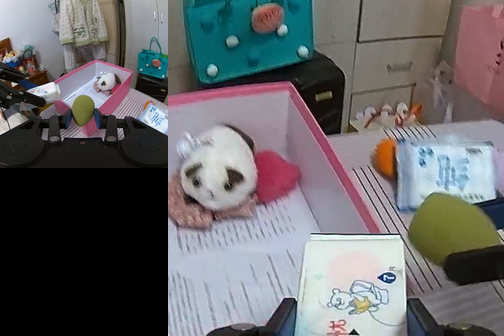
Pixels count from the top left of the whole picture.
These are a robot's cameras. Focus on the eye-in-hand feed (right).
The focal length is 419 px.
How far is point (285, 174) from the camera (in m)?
0.452
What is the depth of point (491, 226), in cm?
21.6
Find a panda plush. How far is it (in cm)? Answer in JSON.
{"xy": [214, 171], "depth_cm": 37.8}
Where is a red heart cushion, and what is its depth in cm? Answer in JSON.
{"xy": [276, 176], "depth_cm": 44.7}
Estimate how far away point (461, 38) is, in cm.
114.1
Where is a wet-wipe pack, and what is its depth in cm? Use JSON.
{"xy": [352, 330], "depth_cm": 14.4}
